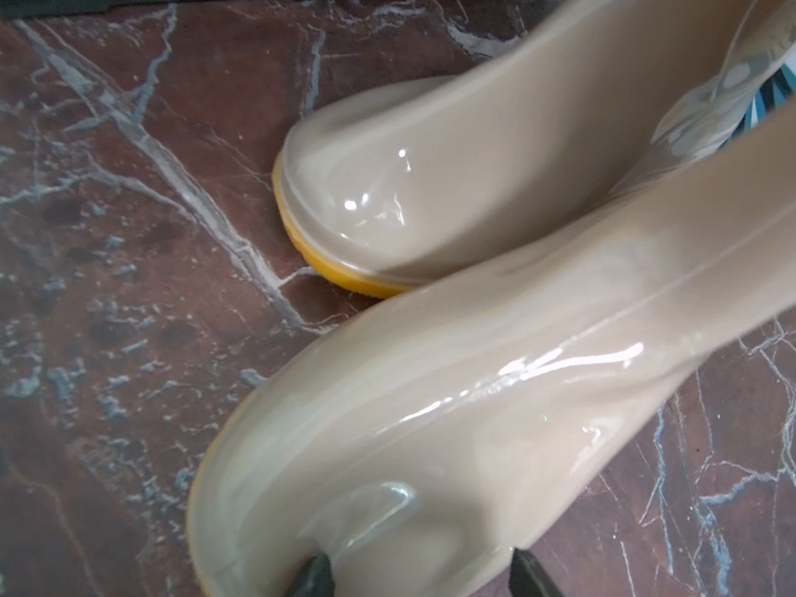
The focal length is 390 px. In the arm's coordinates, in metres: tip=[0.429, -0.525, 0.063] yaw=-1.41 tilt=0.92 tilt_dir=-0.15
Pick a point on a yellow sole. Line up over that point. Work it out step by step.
Yellow sole: at (340, 274)
Spot straight below the gripper: (372, 553)
Offset right in the image ~ -0.022 m
Offset up in the image ~ 0.082 m
Image right, in the arm's axes = (cos(yaw), sin(yaw)) = (cos(-1.41), sin(-1.41)) = (0.160, -0.987)
Image up, in the arm's axes = (-sin(yaw), cos(yaw)) = (0.987, 0.160)
Move = offset right * image right + offset up * image up = -0.022 * (0.160, -0.987) + 0.082 * (0.987, 0.160) = (0.077, 0.035) m
Goal = tip + move = (0.429, -0.525) + (0.077, 0.035) = (0.506, -0.490) m
Distance to move = sqrt(0.077**2 + 0.035**2) = 0.085 m
Already lined up (within 0.02 m)? 0.085 >= 0.02, so no
